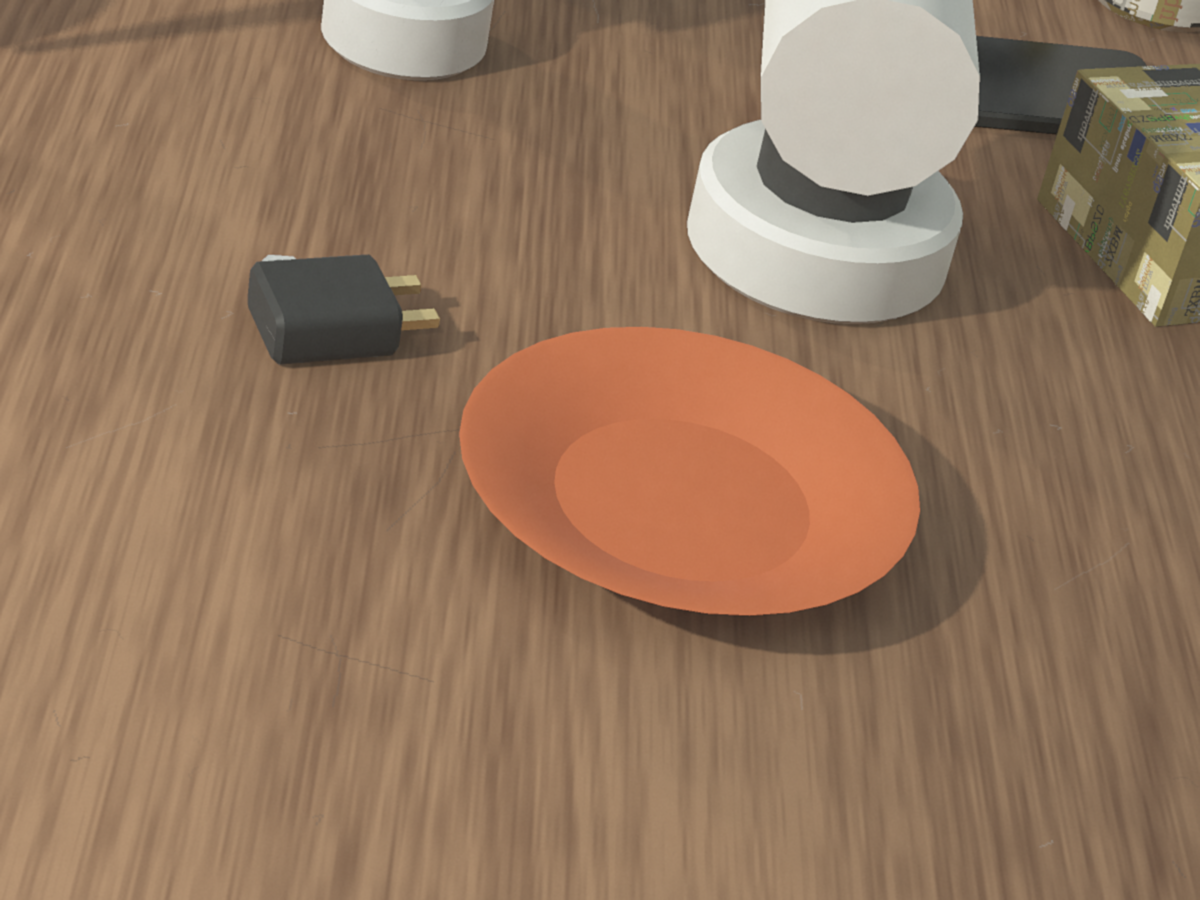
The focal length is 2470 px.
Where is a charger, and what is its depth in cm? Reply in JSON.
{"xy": [331, 308], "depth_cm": 87.2}
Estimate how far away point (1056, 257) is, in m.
1.03
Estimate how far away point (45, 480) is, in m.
0.81
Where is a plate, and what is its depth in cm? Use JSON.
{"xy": [689, 470], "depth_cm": 86.1}
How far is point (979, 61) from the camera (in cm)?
114.5
